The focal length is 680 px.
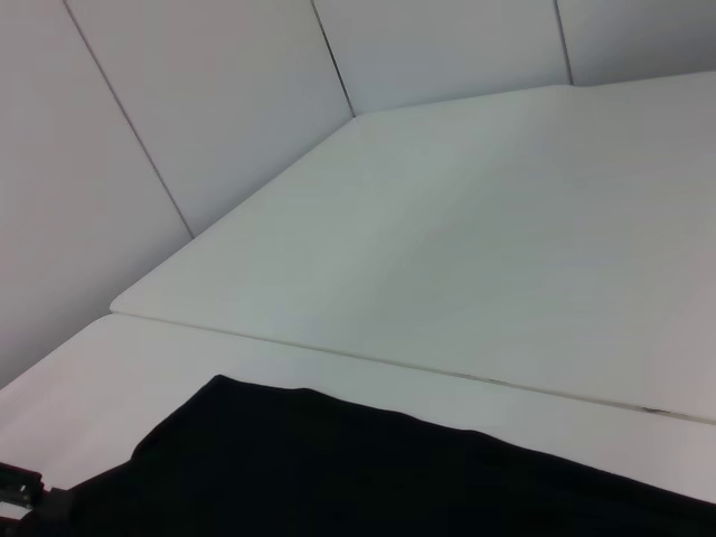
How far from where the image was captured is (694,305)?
1.610 feet

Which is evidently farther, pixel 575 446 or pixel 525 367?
pixel 525 367

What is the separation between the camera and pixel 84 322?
2.994 feet

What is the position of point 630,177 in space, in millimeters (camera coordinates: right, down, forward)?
(266, -94, 685)

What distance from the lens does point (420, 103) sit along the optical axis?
44.50 inches

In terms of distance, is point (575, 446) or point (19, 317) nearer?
point (575, 446)

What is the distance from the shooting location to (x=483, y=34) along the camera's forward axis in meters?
0.987

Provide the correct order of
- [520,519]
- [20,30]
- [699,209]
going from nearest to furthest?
[520,519]
[699,209]
[20,30]

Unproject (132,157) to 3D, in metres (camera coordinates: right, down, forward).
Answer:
(-0.317, -0.155, 0.931)

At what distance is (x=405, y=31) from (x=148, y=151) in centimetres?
43.2

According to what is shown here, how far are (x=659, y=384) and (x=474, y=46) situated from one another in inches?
27.49

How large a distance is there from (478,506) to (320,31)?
91.4 centimetres

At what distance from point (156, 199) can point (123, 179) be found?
55 mm

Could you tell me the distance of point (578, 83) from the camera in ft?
3.133

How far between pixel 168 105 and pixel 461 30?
438 mm

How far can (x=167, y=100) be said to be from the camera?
95.6 centimetres

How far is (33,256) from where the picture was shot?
2.808ft

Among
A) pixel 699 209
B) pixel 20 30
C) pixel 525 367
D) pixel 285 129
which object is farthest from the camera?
pixel 285 129

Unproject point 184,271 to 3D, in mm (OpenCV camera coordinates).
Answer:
(-239, 1, 899)

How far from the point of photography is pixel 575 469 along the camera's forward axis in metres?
0.402

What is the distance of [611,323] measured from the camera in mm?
505

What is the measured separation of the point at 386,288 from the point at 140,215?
1.467 ft

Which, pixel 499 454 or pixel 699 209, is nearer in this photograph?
pixel 499 454
